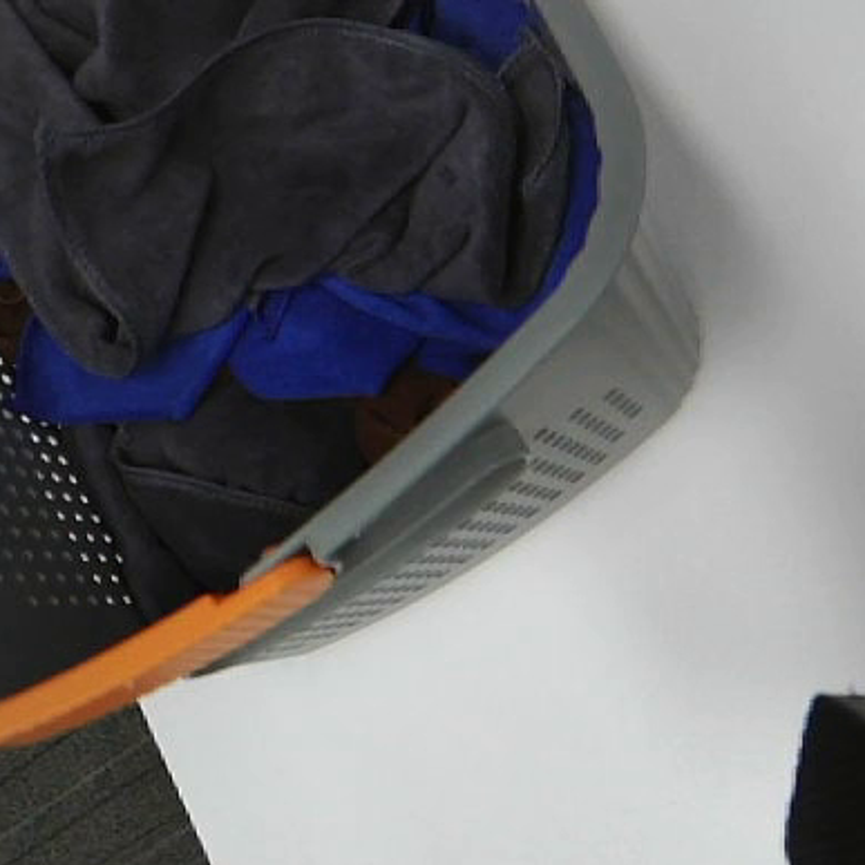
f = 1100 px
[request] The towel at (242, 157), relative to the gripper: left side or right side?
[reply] The answer is left.
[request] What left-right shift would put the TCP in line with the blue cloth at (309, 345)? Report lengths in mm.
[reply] 18 millimeters left or so.
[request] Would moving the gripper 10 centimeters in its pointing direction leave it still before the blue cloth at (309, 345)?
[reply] Yes
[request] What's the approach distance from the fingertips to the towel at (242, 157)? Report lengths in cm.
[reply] Close to 32 centimeters.
